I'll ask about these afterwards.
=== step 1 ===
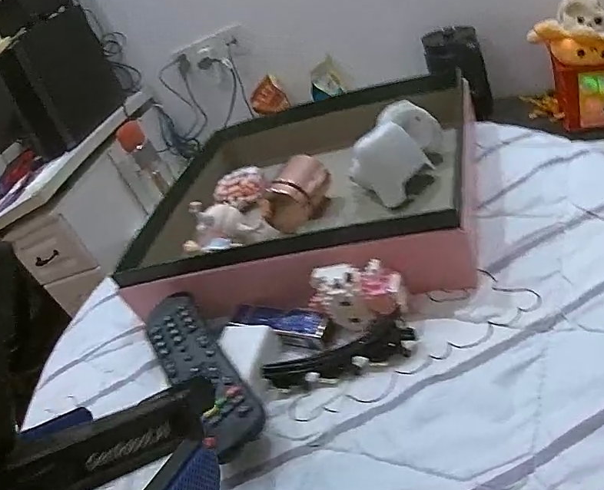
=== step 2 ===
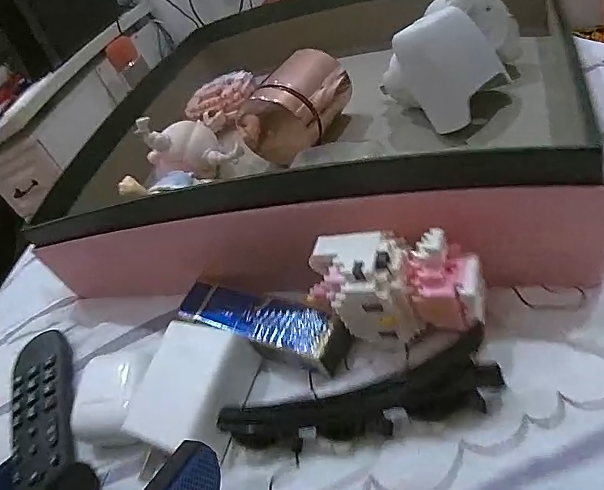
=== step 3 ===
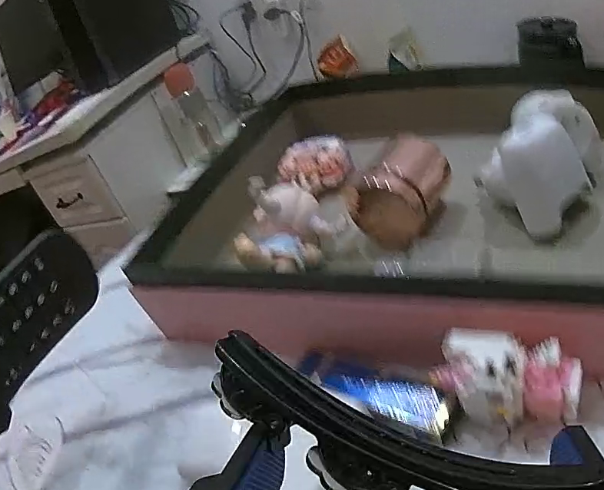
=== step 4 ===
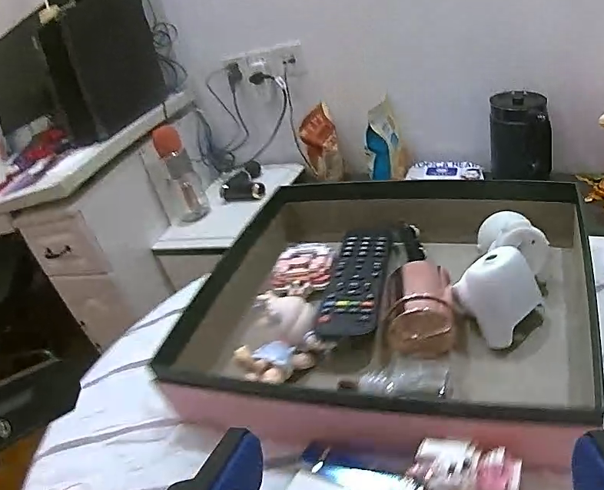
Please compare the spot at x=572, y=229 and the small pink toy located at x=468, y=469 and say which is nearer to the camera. The small pink toy located at x=468, y=469 is closest.
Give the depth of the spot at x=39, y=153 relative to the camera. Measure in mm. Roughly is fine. I'd estimate 1303 mm.
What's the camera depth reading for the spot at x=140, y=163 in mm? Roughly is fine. Close to 1176 mm.
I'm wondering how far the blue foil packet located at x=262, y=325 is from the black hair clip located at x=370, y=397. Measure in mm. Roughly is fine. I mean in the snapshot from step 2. They're about 56 mm apart.
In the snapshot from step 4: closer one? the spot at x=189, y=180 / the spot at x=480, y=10 The spot at x=480, y=10, I think.
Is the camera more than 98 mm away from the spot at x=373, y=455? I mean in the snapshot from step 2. yes
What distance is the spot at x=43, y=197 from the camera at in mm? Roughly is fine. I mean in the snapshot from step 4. The depth is 1003 mm.
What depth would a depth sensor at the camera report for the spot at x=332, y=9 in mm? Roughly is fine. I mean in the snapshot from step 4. 1073 mm or so.
